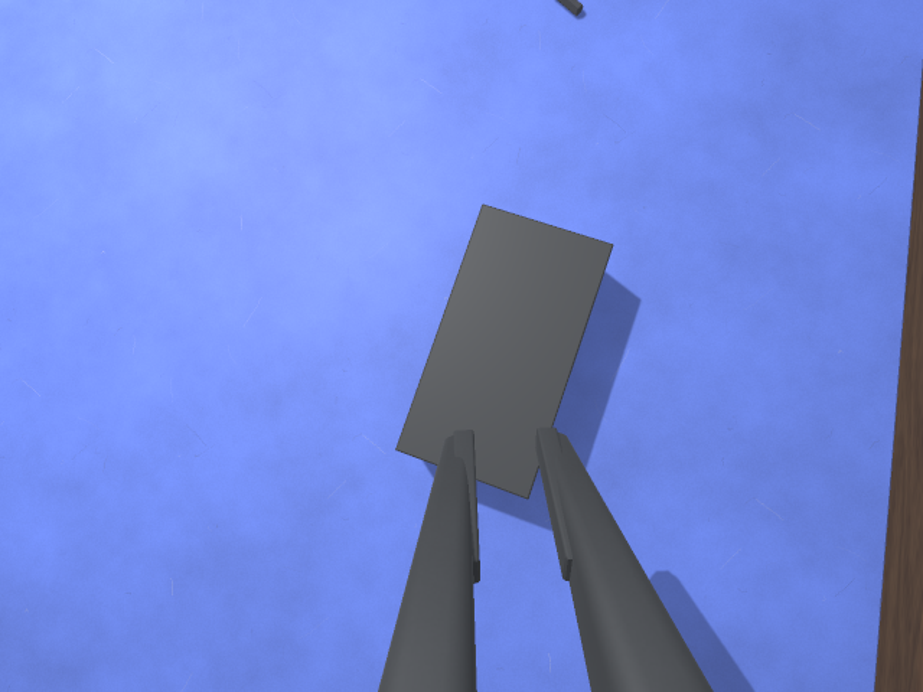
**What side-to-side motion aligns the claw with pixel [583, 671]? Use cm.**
Around 4.4 cm to the right.

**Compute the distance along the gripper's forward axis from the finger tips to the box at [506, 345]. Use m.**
Around 0.071 m forward.

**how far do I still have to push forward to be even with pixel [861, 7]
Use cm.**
Still 18.4 cm.

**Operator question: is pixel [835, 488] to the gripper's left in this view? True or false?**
false

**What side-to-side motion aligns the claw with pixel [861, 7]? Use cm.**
For pixel [861, 7]: 18.8 cm to the right.

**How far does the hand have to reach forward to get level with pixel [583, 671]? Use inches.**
Still 0.5 in.

